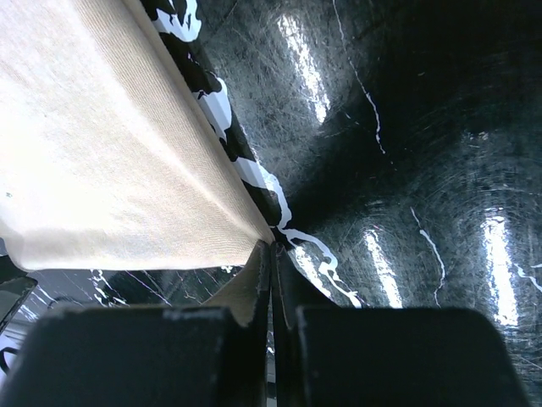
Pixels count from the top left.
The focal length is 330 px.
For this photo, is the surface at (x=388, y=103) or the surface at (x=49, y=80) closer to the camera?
surface at (x=388, y=103)
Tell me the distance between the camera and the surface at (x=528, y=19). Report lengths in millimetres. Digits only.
70
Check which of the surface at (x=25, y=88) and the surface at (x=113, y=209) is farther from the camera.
surface at (x=113, y=209)
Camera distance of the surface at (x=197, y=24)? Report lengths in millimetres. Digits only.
99
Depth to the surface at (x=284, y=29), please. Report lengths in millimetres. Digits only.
91
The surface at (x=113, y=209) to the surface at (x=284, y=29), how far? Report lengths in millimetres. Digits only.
122
